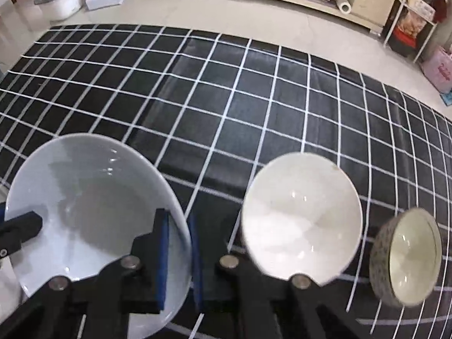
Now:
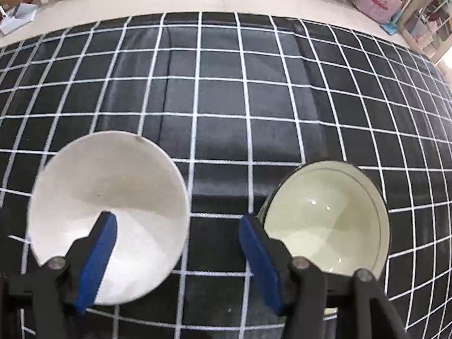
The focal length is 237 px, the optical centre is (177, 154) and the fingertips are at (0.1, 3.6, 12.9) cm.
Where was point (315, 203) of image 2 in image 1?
[403, 238]
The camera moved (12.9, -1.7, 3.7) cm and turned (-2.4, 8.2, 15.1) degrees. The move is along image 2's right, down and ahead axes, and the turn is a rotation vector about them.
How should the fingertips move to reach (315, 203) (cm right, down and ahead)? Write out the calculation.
Same point in image 1: (403, 238)
Lens distortion: too large to triangulate
Estimated depth: about 14.9 cm
Right of the camera: about 10.1 cm
Down from the camera: about 3.5 cm
Offset = (right, down, depth) - fingertips = (10.1, 3.5, 14.9) - (0.1, 3.6, 12.9) = (10.0, -0.1, 2.0) cm
Between the fingers? no
